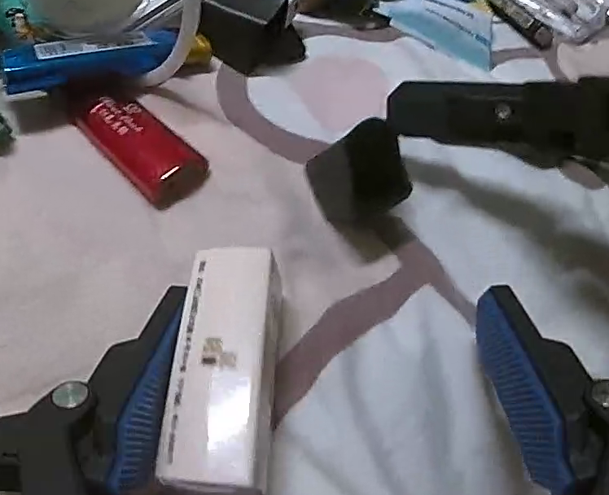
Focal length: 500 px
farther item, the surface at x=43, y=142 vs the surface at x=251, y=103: The surface at x=251, y=103
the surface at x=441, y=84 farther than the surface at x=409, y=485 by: 3.5 cm
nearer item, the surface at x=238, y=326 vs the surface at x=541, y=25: The surface at x=238, y=326
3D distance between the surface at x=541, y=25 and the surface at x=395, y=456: 23.7 cm
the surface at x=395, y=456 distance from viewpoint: 11.0 cm
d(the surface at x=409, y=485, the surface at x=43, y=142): 14.9 cm
